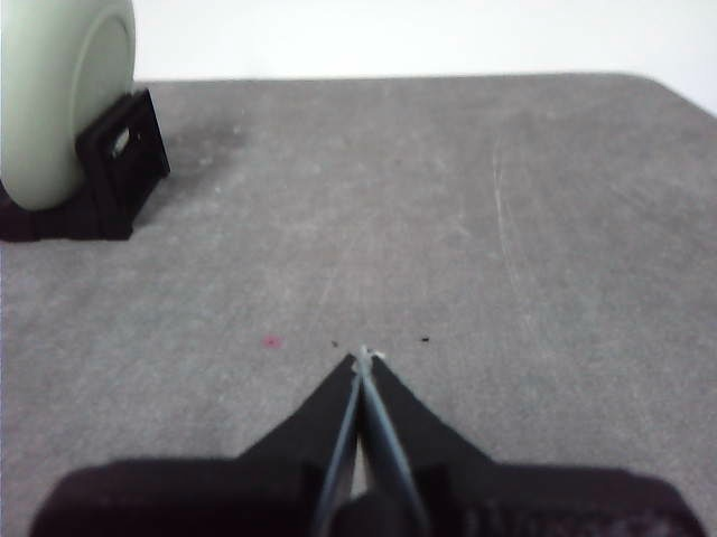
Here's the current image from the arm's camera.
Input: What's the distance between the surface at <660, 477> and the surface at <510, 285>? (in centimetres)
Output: 13.8
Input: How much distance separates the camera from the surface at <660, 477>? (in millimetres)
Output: 221
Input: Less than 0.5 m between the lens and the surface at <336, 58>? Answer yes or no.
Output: no
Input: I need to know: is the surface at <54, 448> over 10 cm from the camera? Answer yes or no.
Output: yes
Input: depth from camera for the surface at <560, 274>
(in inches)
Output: 13.3
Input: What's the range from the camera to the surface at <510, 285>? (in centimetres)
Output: 32.8
